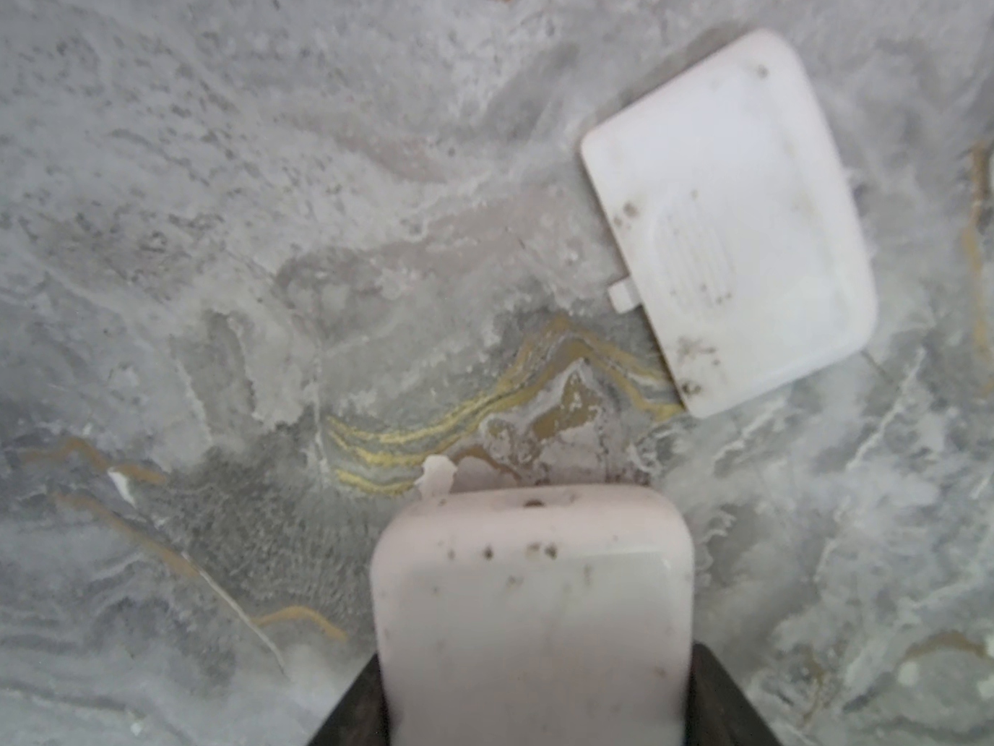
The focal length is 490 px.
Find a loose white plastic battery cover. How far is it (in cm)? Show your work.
Position in the image: (730, 220)
Endpoints: (664, 84), (793, 380)
Apparent span = √((793 − 664)² + (380 − 84)²) = 323 px
Actual span ≈ 4.8 cm
Distance from the camera = focal length × actual span / apparent span = 490 × 4.8 / 323 = 7.3 cm
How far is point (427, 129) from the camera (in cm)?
8.0
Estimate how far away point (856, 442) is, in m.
0.089
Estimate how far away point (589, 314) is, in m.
0.085
